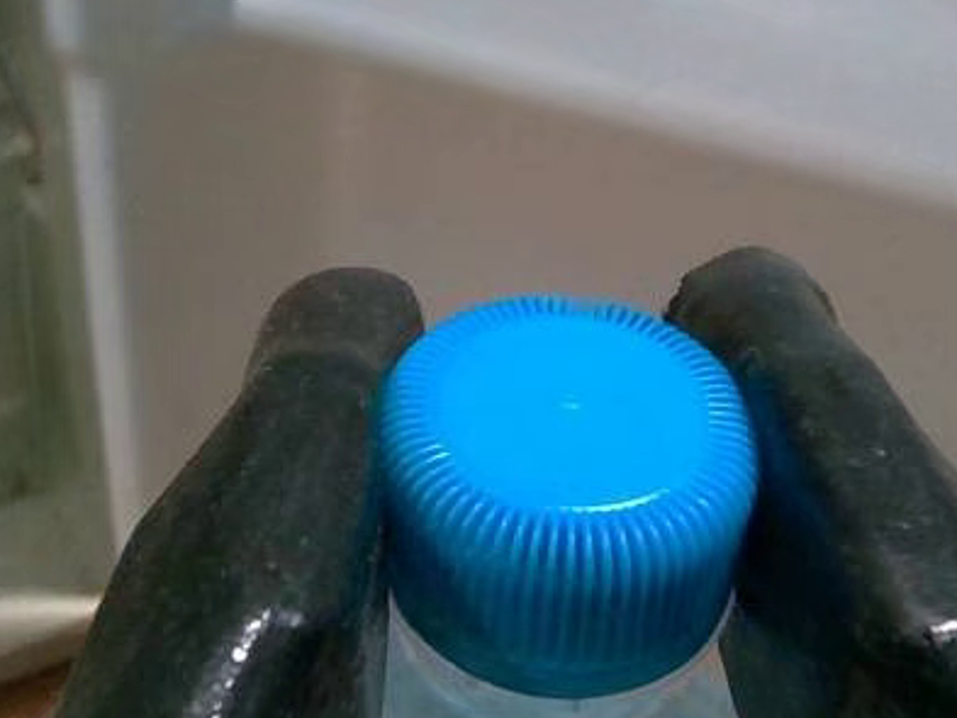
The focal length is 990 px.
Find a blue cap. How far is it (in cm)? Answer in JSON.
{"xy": [563, 441], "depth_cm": 7.2}
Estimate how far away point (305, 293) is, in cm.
8.5
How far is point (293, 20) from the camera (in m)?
0.184
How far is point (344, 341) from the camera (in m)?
0.078
